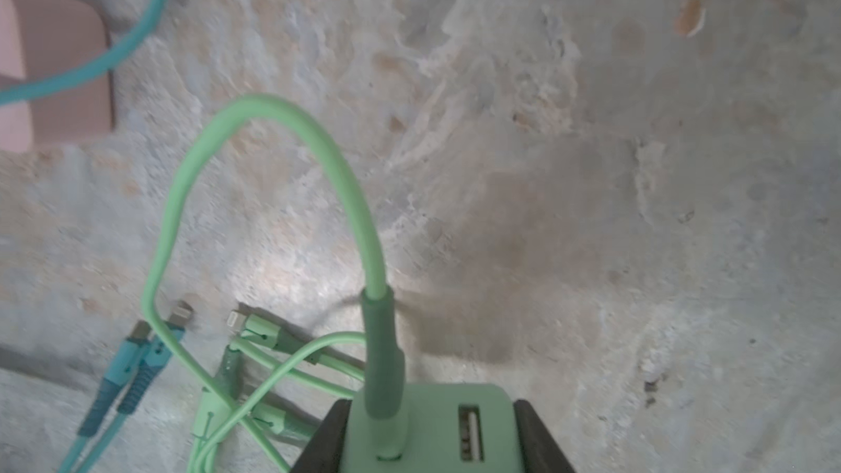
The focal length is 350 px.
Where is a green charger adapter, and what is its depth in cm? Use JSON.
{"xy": [457, 467], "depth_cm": 7.4}
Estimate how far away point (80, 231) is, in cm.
14.4
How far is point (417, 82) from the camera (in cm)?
11.3
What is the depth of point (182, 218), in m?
0.136
